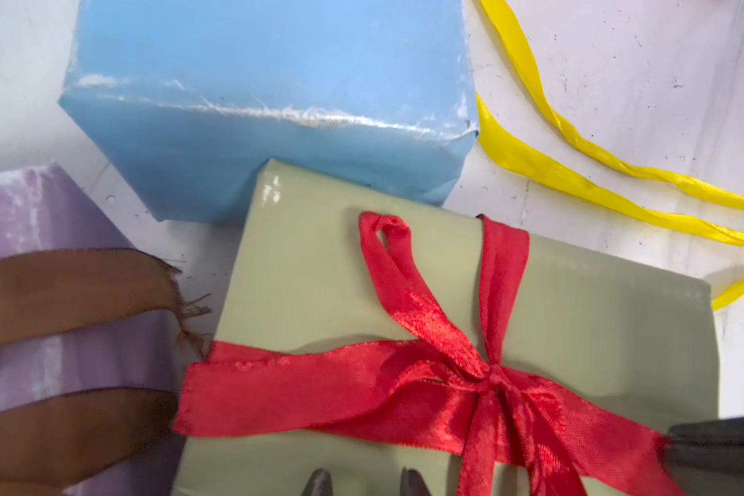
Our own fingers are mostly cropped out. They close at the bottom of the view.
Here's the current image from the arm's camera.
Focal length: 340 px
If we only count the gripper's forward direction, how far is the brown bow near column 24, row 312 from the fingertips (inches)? The brown bow near column 24, row 312 is 0.4 in ahead.
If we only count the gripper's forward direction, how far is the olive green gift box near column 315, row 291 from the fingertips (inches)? The olive green gift box near column 315, row 291 is 1.4 in ahead.
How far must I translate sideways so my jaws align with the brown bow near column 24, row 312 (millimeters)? Probably 84 mm to the left.
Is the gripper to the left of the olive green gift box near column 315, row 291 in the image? no
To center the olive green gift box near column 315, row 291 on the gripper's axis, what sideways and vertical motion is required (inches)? To center the olive green gift box near column 315, row 291 on the tool axis, the gripper moves 0.7 in to the left and 1.6 in up.
